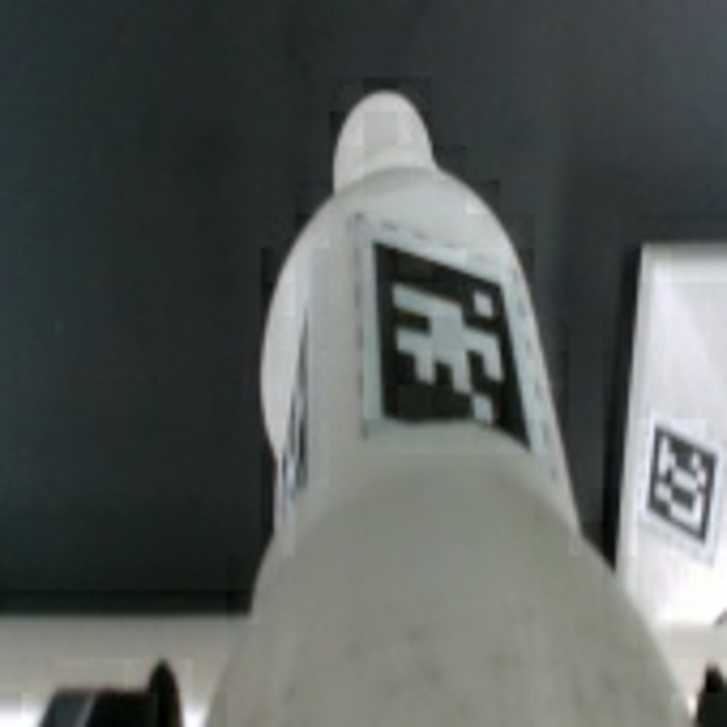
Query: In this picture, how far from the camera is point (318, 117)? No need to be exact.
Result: I'd say 9 in.
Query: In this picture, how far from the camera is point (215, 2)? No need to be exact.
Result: I'd say 8 in.
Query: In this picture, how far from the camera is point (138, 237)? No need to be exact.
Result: I'd say 9 in.
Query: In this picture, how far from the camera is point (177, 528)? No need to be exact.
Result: I'd say 10 in.
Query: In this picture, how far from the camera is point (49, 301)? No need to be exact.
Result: I'd say 9 in.
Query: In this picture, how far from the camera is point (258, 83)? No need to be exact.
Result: I'd say 9 in.
